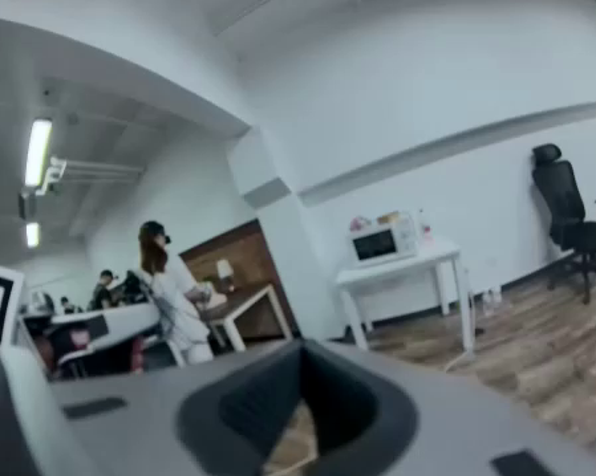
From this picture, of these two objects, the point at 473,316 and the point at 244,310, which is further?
the point at 244,310

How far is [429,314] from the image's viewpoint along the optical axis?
158.5 centimetres

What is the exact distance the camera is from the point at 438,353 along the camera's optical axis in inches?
44.35

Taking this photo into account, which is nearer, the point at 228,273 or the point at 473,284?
the point at 473,284

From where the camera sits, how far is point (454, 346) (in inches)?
43.23

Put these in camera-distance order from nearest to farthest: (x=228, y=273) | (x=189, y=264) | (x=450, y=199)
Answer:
(x=450, y=199) → (x=228, y=273) → (x=189, y=264)

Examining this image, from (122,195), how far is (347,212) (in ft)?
12.643

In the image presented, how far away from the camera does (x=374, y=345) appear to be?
1.543m

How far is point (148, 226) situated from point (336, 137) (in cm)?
160.1

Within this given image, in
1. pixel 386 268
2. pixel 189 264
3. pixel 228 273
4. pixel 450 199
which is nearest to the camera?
pixel 386 268

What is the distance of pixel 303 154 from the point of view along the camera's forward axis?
1.685 meters

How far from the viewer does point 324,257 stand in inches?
74.28

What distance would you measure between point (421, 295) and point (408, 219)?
915 mm

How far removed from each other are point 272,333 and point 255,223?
4.441 ft

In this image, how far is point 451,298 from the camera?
1.498 meters

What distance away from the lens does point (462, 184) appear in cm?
136.4

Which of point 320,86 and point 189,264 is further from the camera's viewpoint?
point 189,264

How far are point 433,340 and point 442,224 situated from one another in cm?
95.6

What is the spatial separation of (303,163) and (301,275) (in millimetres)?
1002

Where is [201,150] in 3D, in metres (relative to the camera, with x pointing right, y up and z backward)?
(-1.153, 1.048, -2.142)

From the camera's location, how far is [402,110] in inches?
52.88

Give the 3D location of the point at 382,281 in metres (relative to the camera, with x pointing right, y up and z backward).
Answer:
(0.776, -0.398, -1.706)

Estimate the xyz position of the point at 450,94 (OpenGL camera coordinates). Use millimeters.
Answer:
(1231, 1178, -1175)
